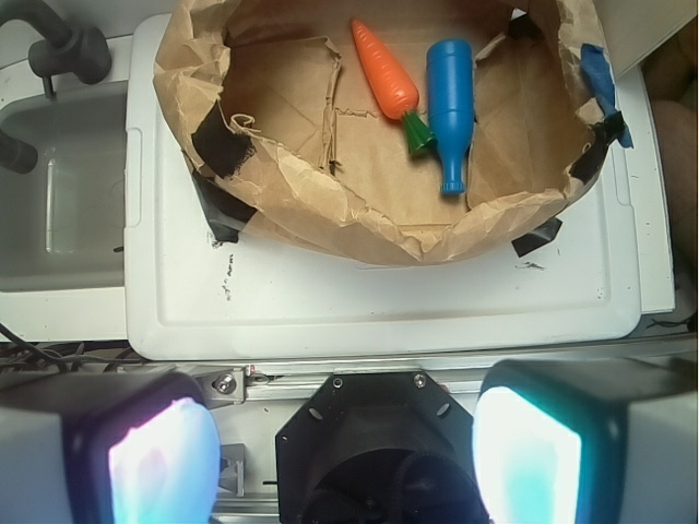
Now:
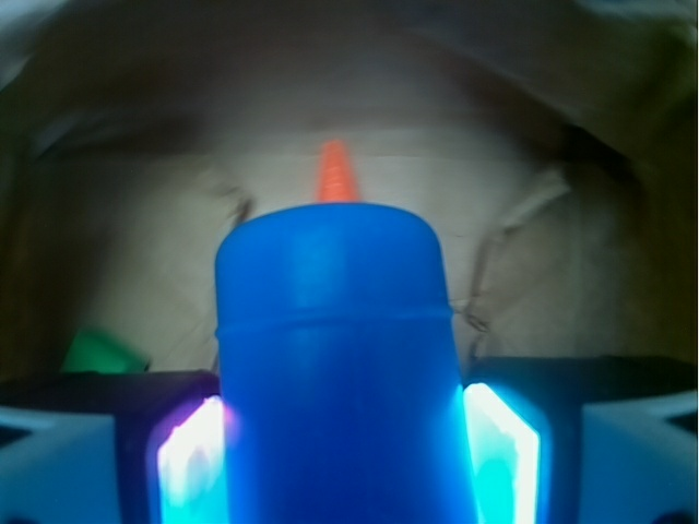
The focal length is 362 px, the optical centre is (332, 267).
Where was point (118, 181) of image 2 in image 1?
[270, 59]
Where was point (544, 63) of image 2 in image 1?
out of view
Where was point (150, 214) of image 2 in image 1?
[288, 75]
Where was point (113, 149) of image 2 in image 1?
[266, 43]
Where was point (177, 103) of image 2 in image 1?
[305, 16]
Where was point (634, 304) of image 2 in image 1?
[556, 106]
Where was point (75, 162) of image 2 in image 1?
[245, 50]
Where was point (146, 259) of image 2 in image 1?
[287, 98]
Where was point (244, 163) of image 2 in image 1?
[338, 48]
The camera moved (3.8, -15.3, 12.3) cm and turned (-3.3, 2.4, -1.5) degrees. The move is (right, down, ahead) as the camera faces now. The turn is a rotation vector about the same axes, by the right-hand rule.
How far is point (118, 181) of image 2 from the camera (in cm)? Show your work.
Match in image 1: (270, 59)
Lens distortion: small
Corrected for the turn = (270, 59) rotated by (3.3, -2.4, 1.5) degrees = (258, 27)
Shift in y = 27 - 181 = -154 px
Pixels from centre = 27 - 267 = -240 px
Depth = (focal length · move down - pixels from centre · move ahead) / shift = (362 · (-15.3) - (-240) · 12.3) / (-154) = (-5538.6 - (-2952)) / (-154) = -2586.6 / (-154) = 16.8 cm
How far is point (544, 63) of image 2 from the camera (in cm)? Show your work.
Match in image 1: out of view, so can't triangulate
Estimated depth ≈ 10.1 cm
